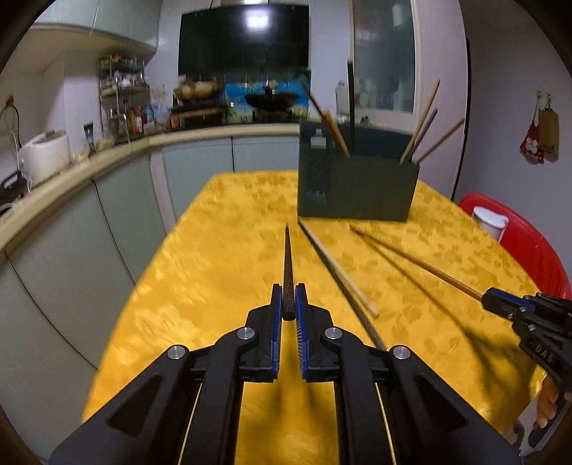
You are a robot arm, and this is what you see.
Question: Compute the depth of the point at (406, 132) in camera coordinates.
Answer: 31.8 centimeters

Question: Report the depth value at the point at (307, 228).
Answer: 34.3 centimeters

Question: Let me know the depth of the point at (181, 284).
Answer: 23.8 centimeters

Question: How far is the point at (192, 157) from where the picture was taken?
Answer: 94.9 centimeters

Question: Which one's nearer, the point at (344, 284) or the point at (236, 52)?
Answer: the point at (344, 284)

Question: How far is the point at (209, 103) from where the picture was taken?
Answer: 93.3 centimeters

